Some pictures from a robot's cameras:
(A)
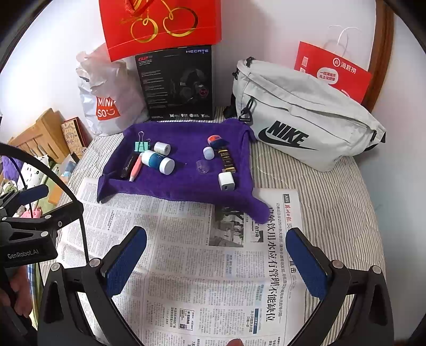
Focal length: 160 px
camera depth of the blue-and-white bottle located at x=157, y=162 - 336 millimetres
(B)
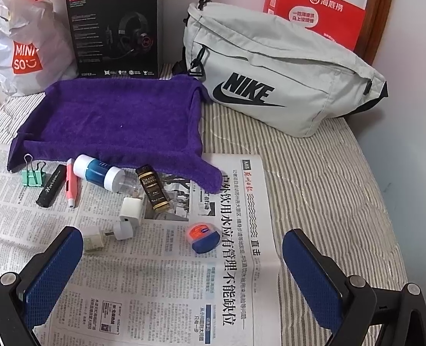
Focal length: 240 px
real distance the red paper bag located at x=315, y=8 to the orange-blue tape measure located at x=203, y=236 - 507 millimetres
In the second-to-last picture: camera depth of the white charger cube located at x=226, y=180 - 312 millimetres
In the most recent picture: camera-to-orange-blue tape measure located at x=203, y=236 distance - 277 millimetres
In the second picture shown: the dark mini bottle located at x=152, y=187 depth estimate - 327 millimetres
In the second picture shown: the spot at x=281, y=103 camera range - 402 millimetres
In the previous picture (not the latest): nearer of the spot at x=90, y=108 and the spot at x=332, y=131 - the spot at x=332, y=131
